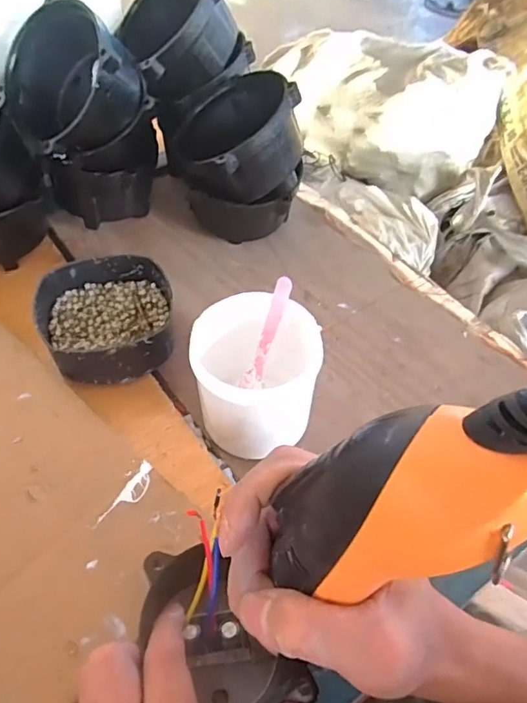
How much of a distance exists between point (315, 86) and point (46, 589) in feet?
5.331

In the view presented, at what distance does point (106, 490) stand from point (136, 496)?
25 mm

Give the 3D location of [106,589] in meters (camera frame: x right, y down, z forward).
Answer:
(-0.109, 0.165, 0.339)

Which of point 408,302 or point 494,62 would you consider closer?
point 408,302

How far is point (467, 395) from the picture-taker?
0.467 metres

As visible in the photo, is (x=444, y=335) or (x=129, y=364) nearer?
(x=129, y=364)

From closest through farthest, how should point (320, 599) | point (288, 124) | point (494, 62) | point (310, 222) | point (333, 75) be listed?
point (320, 599) → point (288, 124) → point (310, 222) → point (494, 62) → point (333, 75)

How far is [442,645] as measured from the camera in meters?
0.212

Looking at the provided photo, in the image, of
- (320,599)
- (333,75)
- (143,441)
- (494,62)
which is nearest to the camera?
(320,599)

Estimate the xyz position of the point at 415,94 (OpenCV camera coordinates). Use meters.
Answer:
(0.396, -0.670, 1.422)

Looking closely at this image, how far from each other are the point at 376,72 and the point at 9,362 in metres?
1.395

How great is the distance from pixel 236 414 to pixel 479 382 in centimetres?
25.4

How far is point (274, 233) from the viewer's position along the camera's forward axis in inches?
24.74

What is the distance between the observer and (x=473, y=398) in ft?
1.529

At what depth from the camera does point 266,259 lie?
593 millimetres

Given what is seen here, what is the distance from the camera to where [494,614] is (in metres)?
0.740

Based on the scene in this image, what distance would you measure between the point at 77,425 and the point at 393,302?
1.118 feet

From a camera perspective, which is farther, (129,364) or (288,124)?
(288,124)

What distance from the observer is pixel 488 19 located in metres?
1.548

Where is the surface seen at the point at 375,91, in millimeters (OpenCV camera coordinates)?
(303, -700, 1469)

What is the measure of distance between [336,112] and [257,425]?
54.37 inches

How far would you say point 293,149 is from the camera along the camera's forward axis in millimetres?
532

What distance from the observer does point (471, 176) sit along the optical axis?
140.2cm
